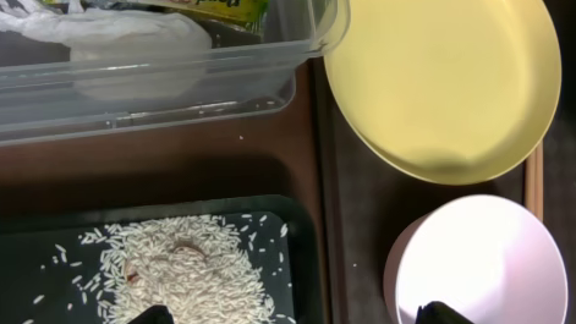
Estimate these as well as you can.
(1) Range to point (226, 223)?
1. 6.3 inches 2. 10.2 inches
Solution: 2.
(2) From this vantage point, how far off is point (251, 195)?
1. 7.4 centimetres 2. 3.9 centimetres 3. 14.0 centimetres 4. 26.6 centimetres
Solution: 4.
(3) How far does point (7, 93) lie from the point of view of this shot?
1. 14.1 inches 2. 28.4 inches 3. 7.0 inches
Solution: 3.
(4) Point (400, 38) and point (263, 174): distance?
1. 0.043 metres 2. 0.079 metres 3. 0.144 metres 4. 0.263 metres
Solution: 3.
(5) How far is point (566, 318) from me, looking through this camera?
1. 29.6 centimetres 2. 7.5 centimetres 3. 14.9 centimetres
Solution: 1.
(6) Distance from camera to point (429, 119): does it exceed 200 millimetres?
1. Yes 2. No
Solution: 1.
